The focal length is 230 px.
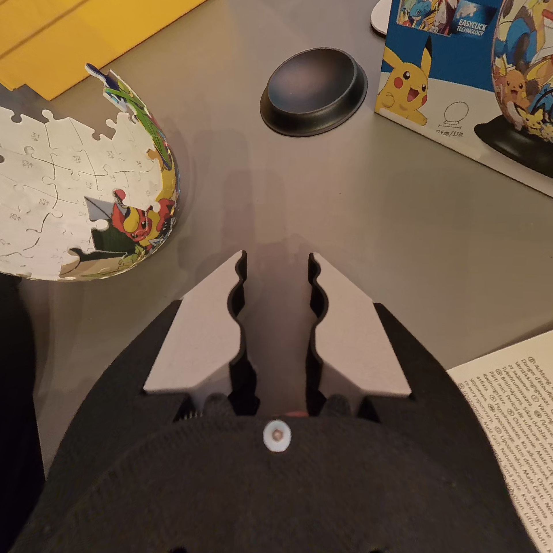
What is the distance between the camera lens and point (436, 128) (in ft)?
0.506

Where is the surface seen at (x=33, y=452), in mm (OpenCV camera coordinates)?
(-173, 125, 165)

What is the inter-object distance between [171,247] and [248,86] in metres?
0.176

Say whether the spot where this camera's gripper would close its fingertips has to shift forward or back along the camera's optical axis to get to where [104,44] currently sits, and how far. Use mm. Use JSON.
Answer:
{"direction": "forward", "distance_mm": 135}

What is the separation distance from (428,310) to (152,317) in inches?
7.34

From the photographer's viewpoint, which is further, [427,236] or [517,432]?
[427,236]

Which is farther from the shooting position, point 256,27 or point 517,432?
point 256,27

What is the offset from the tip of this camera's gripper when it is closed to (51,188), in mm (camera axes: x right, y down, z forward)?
(-178, -55, 30)

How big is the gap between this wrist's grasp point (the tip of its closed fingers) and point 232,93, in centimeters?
18.8

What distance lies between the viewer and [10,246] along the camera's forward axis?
0.152m

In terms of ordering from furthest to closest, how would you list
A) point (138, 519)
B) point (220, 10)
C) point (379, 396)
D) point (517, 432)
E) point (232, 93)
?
point (220, 10) → point (232, 93) → point (517, 432) → point (379, 396) → point (138, 519)

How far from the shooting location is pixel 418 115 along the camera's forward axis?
157mm

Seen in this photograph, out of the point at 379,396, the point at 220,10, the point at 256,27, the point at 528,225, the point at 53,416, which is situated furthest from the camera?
the point at 220,10

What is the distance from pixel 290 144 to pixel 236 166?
49mm

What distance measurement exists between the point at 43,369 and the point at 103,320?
61 millimetres

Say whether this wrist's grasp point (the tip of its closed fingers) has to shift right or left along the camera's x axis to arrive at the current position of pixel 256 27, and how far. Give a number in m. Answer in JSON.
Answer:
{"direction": "left", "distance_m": 0.022}

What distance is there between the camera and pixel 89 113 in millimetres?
278

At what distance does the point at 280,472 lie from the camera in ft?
0.146

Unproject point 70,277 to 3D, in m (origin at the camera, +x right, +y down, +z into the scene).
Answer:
(-0.114, 0.001, 0.128)

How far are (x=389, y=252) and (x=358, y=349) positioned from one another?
96 millimetres

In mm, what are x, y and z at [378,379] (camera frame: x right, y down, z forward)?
(29, 29, 65)

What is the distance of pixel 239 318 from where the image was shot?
15.9cm

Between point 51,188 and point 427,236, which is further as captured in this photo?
point 51,188

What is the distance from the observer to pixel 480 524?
1.53 inches

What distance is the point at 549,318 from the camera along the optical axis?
4.70 inches

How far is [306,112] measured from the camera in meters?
0.183

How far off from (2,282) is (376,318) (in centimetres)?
30.9
